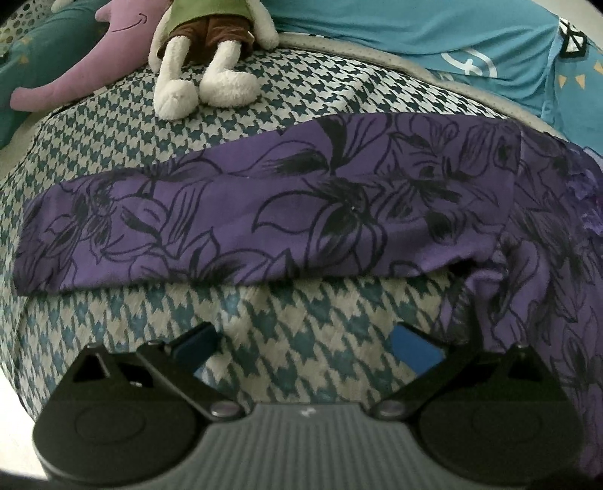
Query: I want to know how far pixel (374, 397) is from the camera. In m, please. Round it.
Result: Looks like 0.14 metres.
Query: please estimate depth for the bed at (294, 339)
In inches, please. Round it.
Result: I'd estimate 6 inches.
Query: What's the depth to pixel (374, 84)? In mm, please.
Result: 255 millimetres, roughly.
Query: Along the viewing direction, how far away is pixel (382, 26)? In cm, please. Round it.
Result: About 27 centimetres.
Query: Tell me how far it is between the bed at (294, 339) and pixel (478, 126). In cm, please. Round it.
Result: approx 23 centimetres
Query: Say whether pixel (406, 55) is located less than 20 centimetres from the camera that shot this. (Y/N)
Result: N
